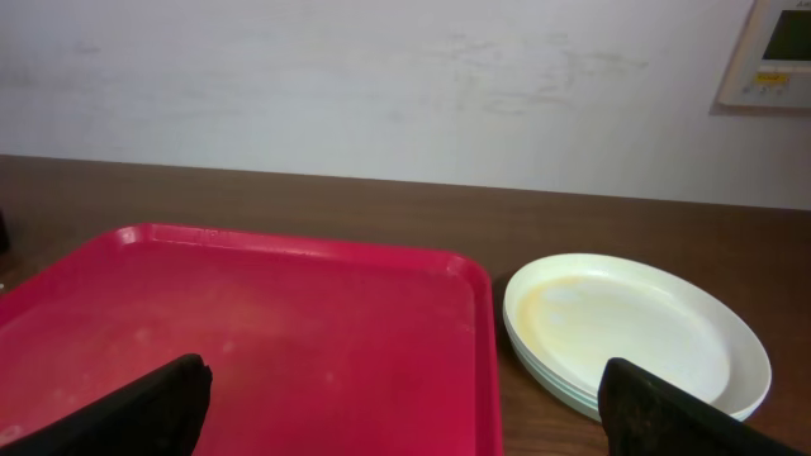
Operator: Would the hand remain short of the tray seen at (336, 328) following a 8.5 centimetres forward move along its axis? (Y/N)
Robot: Y.
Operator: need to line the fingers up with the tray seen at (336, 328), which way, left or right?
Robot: Left.
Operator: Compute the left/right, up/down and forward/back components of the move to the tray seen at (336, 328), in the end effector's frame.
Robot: 5.7 centimetres to the left / 15.2 centimetres down / 20.8 centimetres forward.
